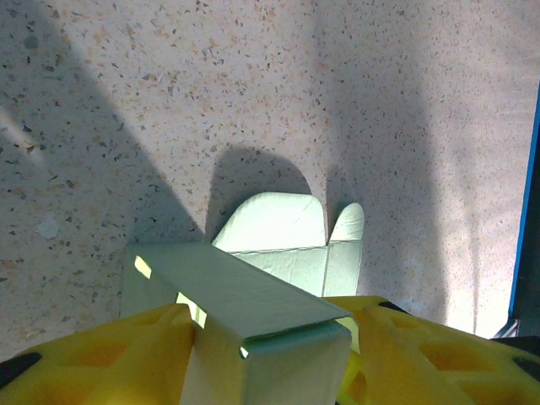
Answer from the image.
- Is the spot at pixel (28,153) further away from the camera than the spot at pixel (397,182)? Answer in JSON.
- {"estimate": false}
- Give the 3D distance separating the spot at pixel (56,190) and the spot at pixel (392,207). [centimetres] Answer in JSON.
- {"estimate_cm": 25.3}
- Figure out whether the spot at pixel (310,334) or the spot at pixel (392,207) is nearer the camera. Answer in JSON.
- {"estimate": "spot at pixel (310,334)"}
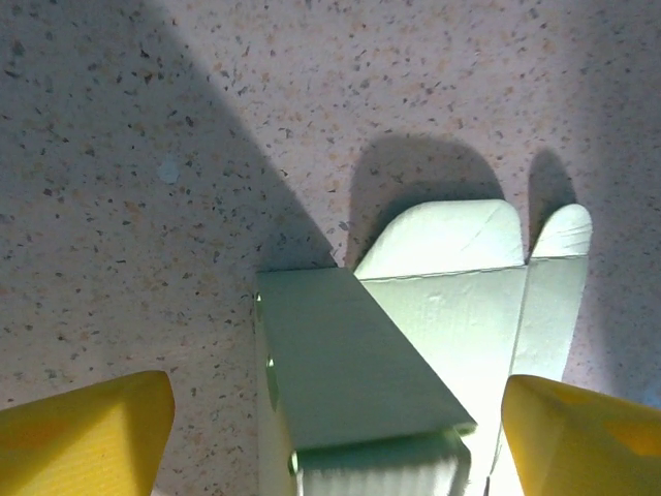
- Is the spot at pixel (651,236) further away from the camera than the spot at pixel (358,109)? Answer in JSON.
- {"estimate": true}
- Give the 3D distance separating the spot at pixel (651,236) and the spot at pixel (463,165). [centimetres] Answer in JSON.
- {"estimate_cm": 14.2}
- Figure out whether the spot at pixel (536,448) or the spot at pixel (549,339) is nearer the camera. Answer in JSON.
- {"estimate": "spot at pixel (536,448)"}
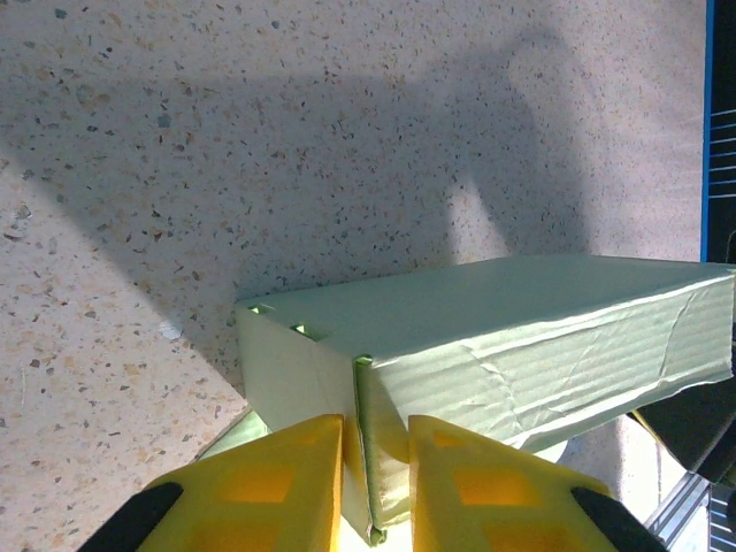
- Is the spot at pixel (506,449) further away from the camera than the spot at pixel (114,120)? Answer in JSON.
- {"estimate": false}
- Give the 3D distance separating the spot at pixel (430,63) and the spot at pixel (158,365). [centimetres] Answer in JSON.
- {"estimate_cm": 19.6}
- Figure out whether the spot at pixel (430,63) or the spot at pixel (177,117) is nearer the camera. Answer in JSON.
- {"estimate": "spot at pixel (177,117)"}
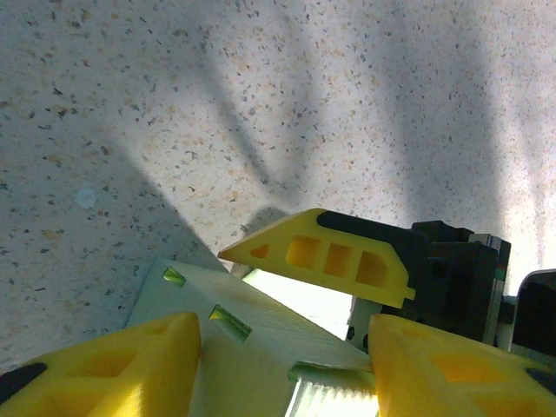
- Is the spot at pixel (233,386) further away from the camera than the spot at pixel (450,281)? Answer in JSON.
- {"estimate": false}
- Give the 3D distance separating the spot at pixel (479,312) and the spot at pixel (450,281). [centimetres] Answer in JSON.
- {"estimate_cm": 1.3}
- Figure out whether the spot at pixel (74,198) or the spot at pixel (463,194) is nearer the camera. Answer in JSON.
- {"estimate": "spot at pixel (74,198)"}
